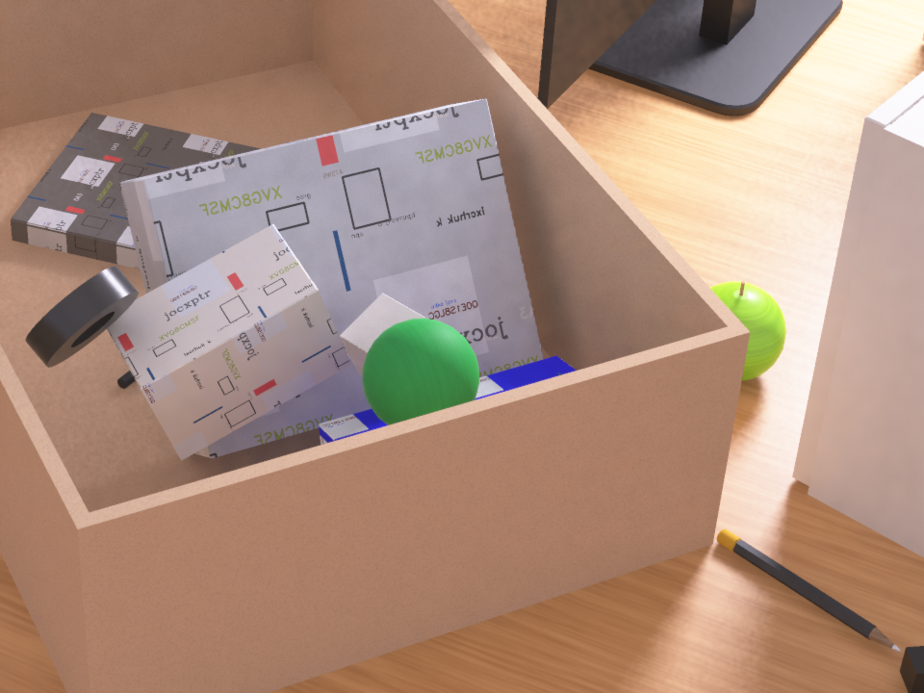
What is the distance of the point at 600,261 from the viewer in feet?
4.622

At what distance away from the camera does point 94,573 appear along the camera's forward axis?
115.4cm

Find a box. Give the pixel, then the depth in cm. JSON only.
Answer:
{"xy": [229, 341], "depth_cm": 128.8}

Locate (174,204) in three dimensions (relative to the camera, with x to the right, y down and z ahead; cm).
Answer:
(-17.3, -8.6, 135.5)

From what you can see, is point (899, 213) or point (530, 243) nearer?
point (899, 213)

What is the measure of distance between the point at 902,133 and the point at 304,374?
1.225 ft

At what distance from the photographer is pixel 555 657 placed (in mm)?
1309

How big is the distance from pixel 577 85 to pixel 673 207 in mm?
171

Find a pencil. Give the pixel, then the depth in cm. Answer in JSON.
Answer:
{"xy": [804, 588], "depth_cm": 135.2}

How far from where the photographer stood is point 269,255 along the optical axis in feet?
4.338

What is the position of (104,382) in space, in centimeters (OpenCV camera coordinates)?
(-23.4, 2.4, 146.9)

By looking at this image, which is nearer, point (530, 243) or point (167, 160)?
point (530, 243)

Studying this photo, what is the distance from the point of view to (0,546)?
4.411 feet

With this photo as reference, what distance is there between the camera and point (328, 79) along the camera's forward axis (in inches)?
69.24

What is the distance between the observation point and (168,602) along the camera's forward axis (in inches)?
46.96

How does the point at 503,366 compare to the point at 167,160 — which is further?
the point at 167,160

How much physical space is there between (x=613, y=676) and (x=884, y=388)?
0.778 feet

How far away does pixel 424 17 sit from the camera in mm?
1559

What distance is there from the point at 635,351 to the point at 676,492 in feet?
0.339
